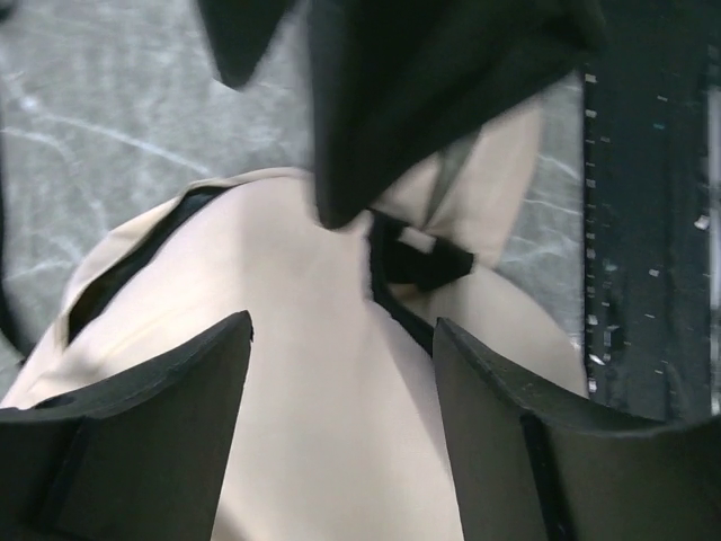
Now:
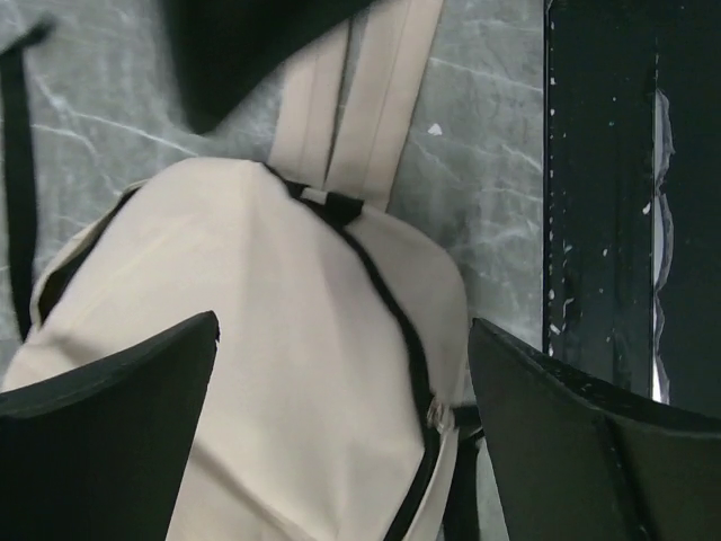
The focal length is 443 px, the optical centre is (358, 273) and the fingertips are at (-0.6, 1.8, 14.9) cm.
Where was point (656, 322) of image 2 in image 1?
[716, 353]
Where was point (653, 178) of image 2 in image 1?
[709, 188]
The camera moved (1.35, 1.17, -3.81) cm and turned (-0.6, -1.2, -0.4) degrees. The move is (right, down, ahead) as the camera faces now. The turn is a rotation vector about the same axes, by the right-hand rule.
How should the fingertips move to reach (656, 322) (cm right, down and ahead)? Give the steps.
Same point in image 1: (716, 353)
Lens distortion: small
Corrected for the turn = (716, 353) rotated by (0.6, 1.2, 0.4) degrees = (730, 352)
Disparity in x = 730 - 656 = 74 px
Pixels from centre = 730 - 358 = 372 px
Depth = (focal length * move right - pixels from centre * move ahead) / disparity = (443 * 1.35 - 372 * (-3.81)) / 74 = (598.05 - (-1417.32)) / 74 = 2015.37 / 74 = 27.2 cm
Right of the camera ~ 18.5 cm
Down from the camera ~ 3.1 cm
From the fingertips = (right, down, depth) - fingertips = (18.5, 3.1, 27.2) - (-0.6, 1.8, 14.9) = (19.1, 1.3, 12.3) cm
Between the fingers? no
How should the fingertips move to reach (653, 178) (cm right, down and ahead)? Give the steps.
Same point in image 1: (709, 188)
Lens distortion: small
Corrected for the turn = (709, 188) rotated by (0.6, 1.2, 0.4) degrees = (726, 184)
Disparity in x = 726 - 653 = 73 px
Pixels from centre = 726 - 358 = 368 px
Depth = (focal length * move right - pixels from centre * move ahead) / disparity = (443 * 1.35 - 368 * (-3.81)) / 73 = (598.05 - (-1402.08)) / 73 = 2000.13 / 73 = 27.4 cm
Right of the camera ~ 18.5 cm
Down from the camera ~ -5.9 cm
From the fingertips = (right, down, depth) - fingertips = (18.5, -5.9, 27.4) - (-0.6, 1.8, 14.9) = (19.1, -7.7, 12.5) cm
Between the fingers? no
